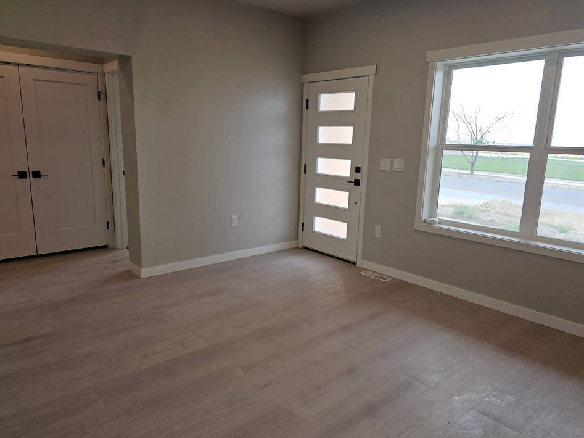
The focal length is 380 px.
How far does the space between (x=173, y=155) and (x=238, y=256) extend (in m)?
1.41

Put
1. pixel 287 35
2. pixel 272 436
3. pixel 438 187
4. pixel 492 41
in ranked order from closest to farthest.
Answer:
pixel 272 436, pixel 492 41, pixel 438 187, pixel 287 35

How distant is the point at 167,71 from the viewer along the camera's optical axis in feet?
12.1

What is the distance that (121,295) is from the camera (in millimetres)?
3430

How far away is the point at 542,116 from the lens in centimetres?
299

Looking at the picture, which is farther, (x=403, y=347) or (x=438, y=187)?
(x=438, y=187)

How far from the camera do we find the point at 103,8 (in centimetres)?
327

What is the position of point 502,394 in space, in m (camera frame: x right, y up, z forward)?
(1.22, -1.01, 2.20)

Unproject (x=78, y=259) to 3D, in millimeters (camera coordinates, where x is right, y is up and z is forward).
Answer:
(-2452, -462, 4416)

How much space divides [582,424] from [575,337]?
1.09 metres

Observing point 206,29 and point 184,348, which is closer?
point 184,348

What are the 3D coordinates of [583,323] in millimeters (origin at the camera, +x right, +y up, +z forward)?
(2185, -784, 2848)

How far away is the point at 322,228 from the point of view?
484 cm

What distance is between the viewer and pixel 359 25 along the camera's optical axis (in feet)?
13.3

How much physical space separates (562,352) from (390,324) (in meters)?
1.17

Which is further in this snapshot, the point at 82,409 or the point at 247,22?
the point at 247,22

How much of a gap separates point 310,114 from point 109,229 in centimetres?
293

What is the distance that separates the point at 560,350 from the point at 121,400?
2.88 metres

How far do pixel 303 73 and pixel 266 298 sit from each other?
2.89 metres

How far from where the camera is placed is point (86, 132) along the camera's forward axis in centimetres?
453

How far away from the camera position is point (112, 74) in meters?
4.50

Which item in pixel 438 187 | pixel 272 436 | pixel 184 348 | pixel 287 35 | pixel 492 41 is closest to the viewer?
pixel 272 436

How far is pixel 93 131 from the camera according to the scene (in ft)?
15.0
